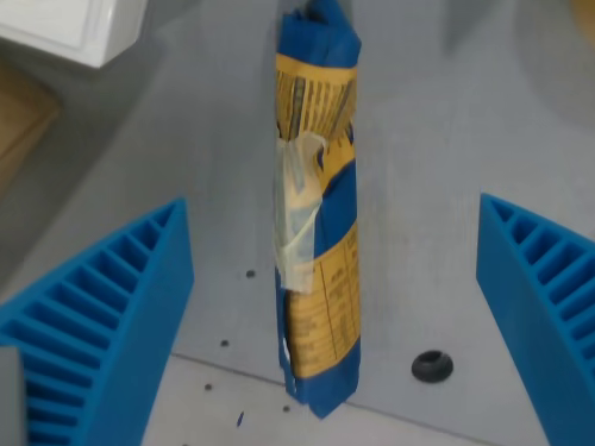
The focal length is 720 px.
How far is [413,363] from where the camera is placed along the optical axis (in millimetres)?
309

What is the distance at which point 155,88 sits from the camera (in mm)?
259

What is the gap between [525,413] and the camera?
32.1 centimetres

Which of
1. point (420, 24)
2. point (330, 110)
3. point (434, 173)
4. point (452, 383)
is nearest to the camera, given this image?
point (330, 110)

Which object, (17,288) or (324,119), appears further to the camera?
(17,288)

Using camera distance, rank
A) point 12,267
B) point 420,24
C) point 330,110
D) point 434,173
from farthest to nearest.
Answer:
point 12,267
point 434,173
point 420,24
point 330,110

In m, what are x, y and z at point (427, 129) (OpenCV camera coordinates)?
(0.048, -0.035, 0.263)

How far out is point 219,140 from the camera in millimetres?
267

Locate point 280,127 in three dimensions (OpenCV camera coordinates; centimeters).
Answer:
(-0.6, -3.1, 23.6)

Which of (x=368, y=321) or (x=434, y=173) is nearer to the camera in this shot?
(x=434, y=173)

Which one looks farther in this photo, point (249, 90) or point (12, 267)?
point (12, 267)

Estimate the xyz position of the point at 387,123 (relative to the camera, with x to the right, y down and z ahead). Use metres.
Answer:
(0.033, -0.037, 0.262)

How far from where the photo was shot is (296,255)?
0.244 m

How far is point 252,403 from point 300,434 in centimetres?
2.7

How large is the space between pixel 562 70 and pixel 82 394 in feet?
0.688

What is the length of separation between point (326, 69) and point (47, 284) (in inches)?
5.01

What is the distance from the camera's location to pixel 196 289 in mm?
295

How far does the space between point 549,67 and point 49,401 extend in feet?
0.692

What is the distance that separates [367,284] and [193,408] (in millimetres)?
98

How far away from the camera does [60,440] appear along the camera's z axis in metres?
0.096

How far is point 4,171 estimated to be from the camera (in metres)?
0.239

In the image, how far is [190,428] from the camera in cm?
32.7

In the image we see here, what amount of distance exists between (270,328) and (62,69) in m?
0.130
